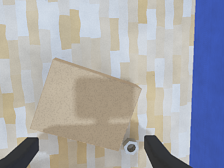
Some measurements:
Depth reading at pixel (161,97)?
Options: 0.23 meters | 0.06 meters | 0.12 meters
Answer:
0.23 meters
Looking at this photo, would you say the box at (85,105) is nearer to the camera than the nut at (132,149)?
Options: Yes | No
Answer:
Yes
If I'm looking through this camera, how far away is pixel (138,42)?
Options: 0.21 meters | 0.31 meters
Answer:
0.21 meters
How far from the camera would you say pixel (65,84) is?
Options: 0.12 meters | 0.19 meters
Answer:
0.19 meters
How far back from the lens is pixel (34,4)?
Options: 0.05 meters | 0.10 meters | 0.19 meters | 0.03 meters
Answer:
0.19 meters
